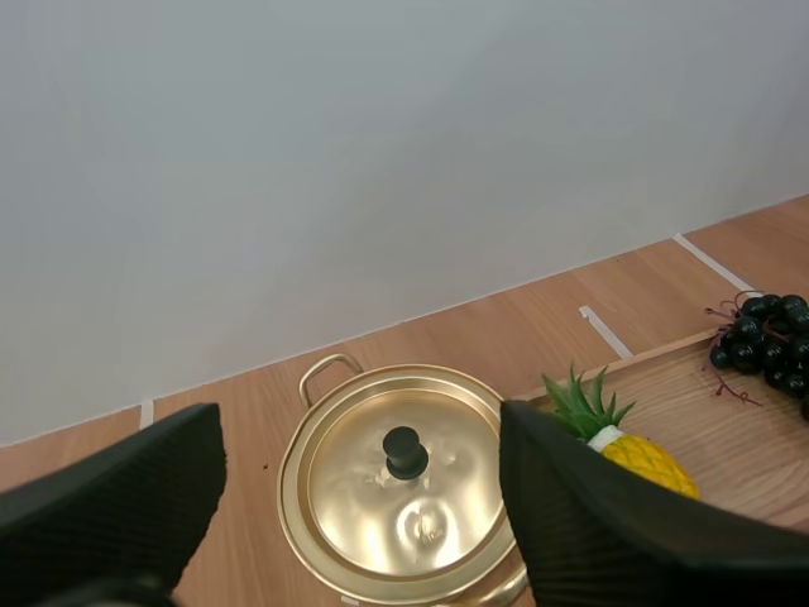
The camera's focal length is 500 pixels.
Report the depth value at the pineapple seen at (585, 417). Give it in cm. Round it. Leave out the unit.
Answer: 34
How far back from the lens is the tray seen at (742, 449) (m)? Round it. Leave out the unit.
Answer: 0.37
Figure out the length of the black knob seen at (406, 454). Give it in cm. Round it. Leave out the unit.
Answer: 3
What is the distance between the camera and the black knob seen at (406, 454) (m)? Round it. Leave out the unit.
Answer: 0.29
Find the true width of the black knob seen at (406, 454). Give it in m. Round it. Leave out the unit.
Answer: 0.02
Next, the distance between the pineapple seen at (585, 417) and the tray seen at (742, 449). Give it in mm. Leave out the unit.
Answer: 140
